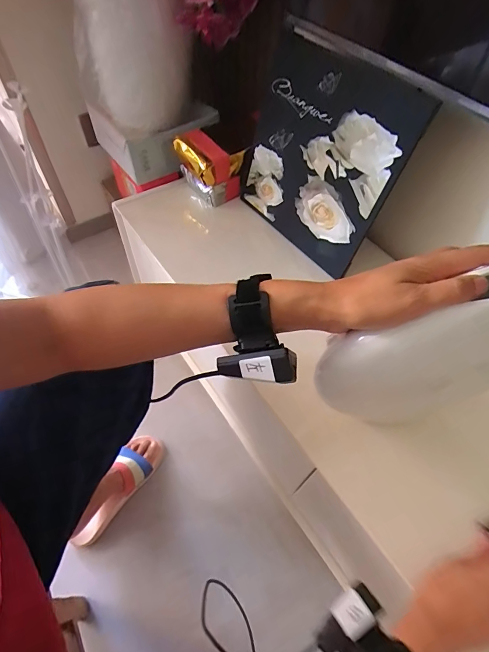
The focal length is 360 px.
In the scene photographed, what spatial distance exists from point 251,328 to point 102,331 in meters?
0.129

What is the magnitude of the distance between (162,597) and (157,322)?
67.2cm

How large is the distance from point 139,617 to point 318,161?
2.959ft

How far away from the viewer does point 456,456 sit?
0.473 metres

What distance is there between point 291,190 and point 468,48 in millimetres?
2083

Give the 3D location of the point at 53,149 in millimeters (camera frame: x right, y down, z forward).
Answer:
(-510, -471, 957)

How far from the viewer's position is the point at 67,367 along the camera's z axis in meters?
0.314

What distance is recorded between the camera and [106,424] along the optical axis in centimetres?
44.5

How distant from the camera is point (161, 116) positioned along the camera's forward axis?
796 mm

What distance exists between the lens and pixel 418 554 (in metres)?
0.441

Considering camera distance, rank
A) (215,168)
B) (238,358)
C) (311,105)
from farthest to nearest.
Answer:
1. (215,168)
2. (311,105)
3. (238,358)

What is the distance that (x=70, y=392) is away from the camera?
40.3cm

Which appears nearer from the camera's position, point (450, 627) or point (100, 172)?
point (450, 627)

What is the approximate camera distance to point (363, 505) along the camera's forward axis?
18.86 inches

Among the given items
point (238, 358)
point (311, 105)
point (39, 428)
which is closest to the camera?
point (238, 358)

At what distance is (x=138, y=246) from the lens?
2.583 feet

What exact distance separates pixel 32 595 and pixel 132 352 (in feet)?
0.810

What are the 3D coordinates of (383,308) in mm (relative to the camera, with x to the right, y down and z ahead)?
(109, -14, 282)

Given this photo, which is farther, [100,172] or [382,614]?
[100,172]

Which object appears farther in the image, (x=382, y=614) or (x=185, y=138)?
(x=185, y=138)

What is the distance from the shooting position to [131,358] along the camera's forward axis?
0.337m

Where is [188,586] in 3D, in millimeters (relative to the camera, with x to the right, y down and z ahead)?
(-112, 525, 721)

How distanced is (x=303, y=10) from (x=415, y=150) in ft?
1.482
